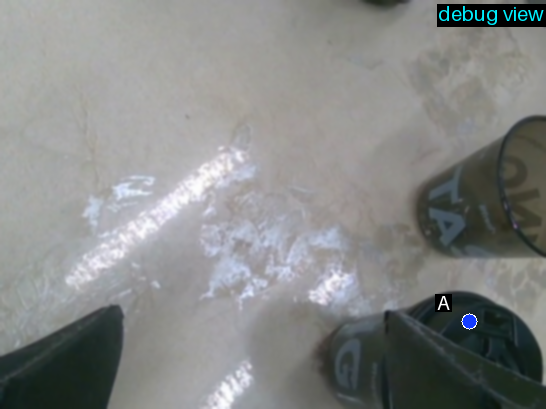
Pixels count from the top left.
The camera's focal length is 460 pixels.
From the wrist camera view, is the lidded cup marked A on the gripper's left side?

no

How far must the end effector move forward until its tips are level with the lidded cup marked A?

approx. 33mm

